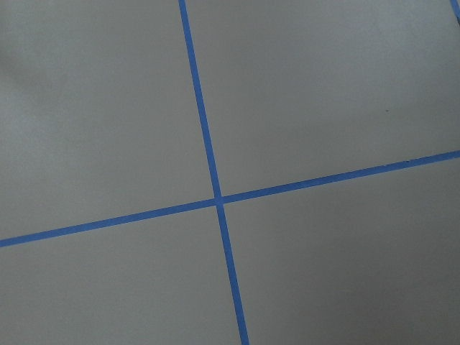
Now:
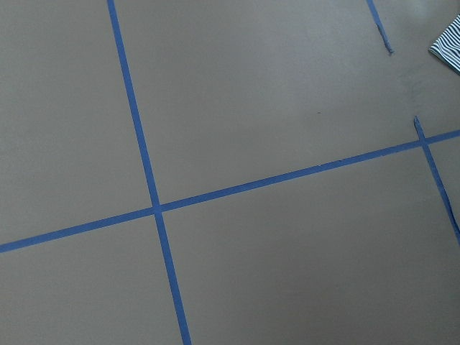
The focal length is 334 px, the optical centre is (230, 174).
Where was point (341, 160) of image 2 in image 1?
[408, 161]
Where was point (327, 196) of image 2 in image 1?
[391, 197]
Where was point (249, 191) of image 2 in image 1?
[310, 188]
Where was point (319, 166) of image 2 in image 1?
[384, 166]
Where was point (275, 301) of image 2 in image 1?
[331, 299]
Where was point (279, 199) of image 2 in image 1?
[341, 198]
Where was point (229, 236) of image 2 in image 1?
[288, 231]
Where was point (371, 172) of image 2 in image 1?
[442, 174]
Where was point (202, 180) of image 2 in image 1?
[263, 174]
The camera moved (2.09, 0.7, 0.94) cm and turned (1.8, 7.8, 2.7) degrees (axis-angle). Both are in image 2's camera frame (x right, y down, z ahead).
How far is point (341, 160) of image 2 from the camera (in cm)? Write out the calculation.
Match in image 1: (408, 161)
Lens distortion: small
With the camera's turn undone = (408, 161) rotated by (-1.8, -7.8, -2.7) degrees = (353, 165)
Parallax in x = 353 − 341 = 12 px
Pixels from centre = 353 − 230 = 123 px
Depth = (focal length × move right − pixels from centre × move ahead) / parallax = (334 × 2.09 − 123 × 0.94) / 12 = (698.06 − 115.62) / 12 = 582.44 / 12 = 48.5 cm
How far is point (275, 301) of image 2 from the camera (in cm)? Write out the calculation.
Match in image 1: (331, 299)
Lens distortion: small
With the camera's turn undone = (331, 299) rotated by (-1.8, -7.8, -2.7) degrees = (290, 303)
Parallax in x = 290 − 275 = 15 px
Pixels from centre = 290 − 230 = 60 px
Depth = (focal length × move right − pixels from centre × move ahead) / parallax = (334 × 2.09 − 60 × 0.94) / 15 = (698.06 − 56.4) / 15 = 641.66 / 15 = 42.8 cm
